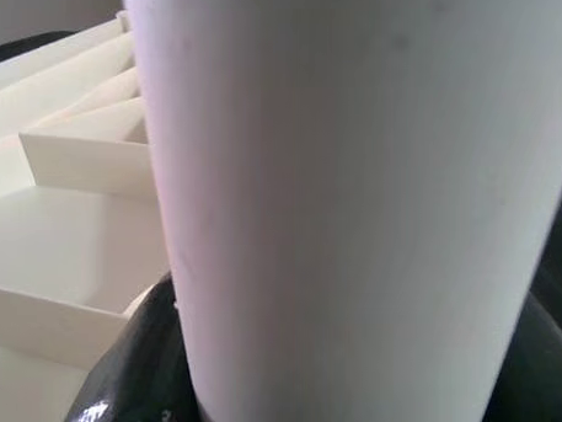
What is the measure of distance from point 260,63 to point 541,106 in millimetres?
29

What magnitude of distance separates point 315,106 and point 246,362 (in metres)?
0.028

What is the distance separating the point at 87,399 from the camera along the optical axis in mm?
60

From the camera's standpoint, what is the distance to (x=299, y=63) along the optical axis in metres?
0.045

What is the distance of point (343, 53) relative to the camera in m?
0.044

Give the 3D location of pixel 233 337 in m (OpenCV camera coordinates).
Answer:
(-0.005, 0.014, 0.053)

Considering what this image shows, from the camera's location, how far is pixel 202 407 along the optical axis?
0.060 metres

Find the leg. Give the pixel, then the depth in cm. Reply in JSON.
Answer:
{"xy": [373, 177], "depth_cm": 4.9}

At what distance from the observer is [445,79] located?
4.6cm

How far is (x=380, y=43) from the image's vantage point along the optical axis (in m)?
0.044

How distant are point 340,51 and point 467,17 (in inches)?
0.45

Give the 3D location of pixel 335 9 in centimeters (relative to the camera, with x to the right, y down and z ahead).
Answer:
(0.5, -1.7, 4.2)

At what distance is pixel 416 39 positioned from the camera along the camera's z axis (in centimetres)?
4.4

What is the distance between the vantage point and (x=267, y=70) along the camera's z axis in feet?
0.151
